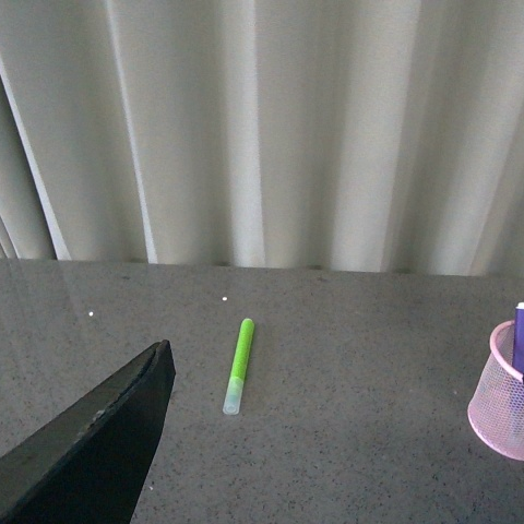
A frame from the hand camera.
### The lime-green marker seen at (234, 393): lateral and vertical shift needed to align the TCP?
81 mm left / 261 mm down.

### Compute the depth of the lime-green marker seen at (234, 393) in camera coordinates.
441 mm.

